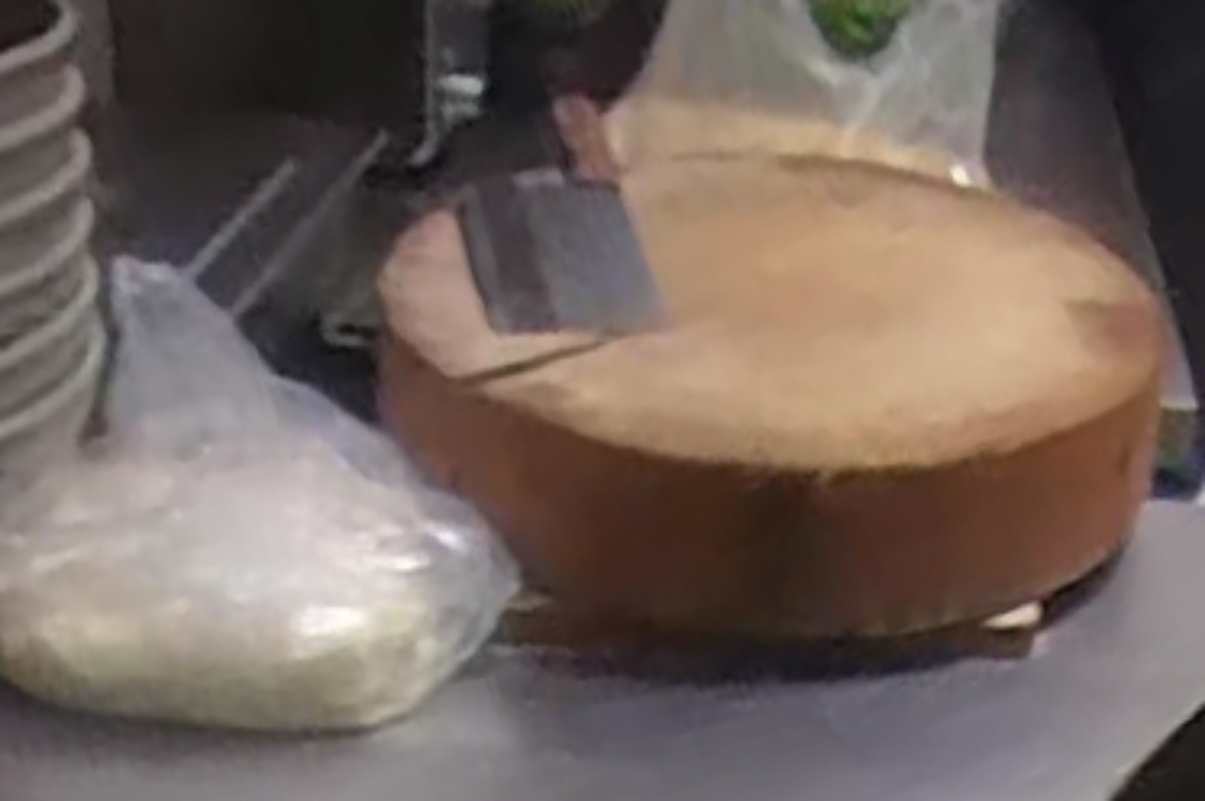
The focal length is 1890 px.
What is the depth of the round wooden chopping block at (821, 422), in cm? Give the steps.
Edge pixels: (381, 392), (1161, 392)
Real size ≈ 42.9 cm
Apparent size = 1161 − 381 = 780 px
Depth = focal length × real size / apparent size = 1890 × 42.9 / 780 = 104.0 cm
